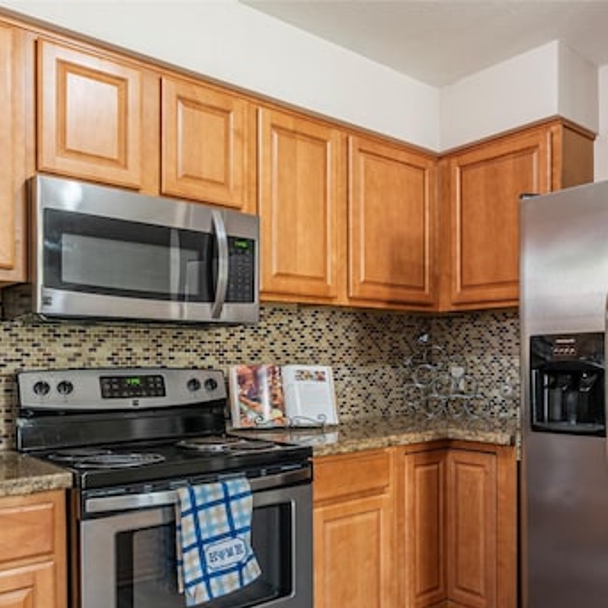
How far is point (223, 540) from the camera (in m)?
1.91
